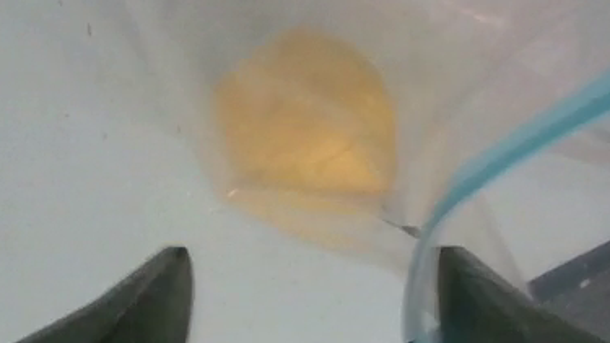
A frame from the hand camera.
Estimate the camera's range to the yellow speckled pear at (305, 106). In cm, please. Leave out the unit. 35.8
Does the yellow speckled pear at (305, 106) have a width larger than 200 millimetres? No.
